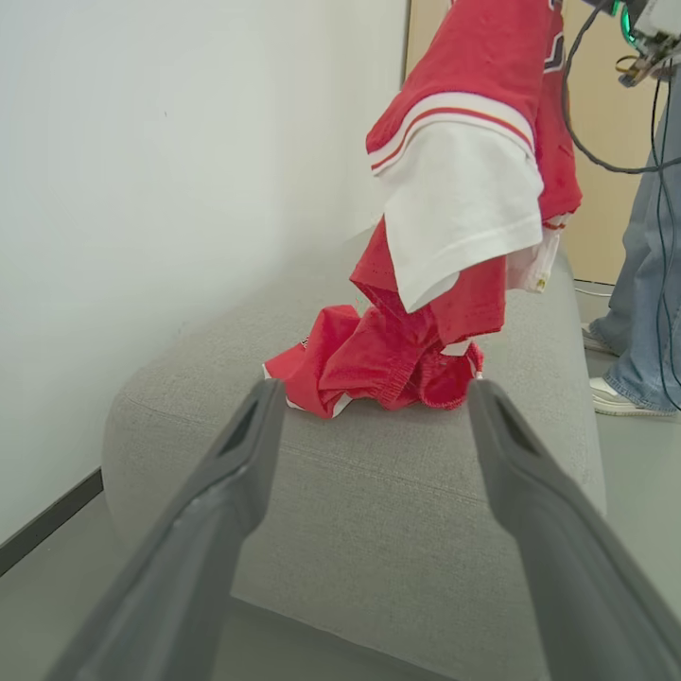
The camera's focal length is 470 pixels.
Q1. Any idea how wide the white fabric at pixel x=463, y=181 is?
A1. 100 mm

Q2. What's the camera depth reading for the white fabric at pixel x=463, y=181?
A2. 270 mm

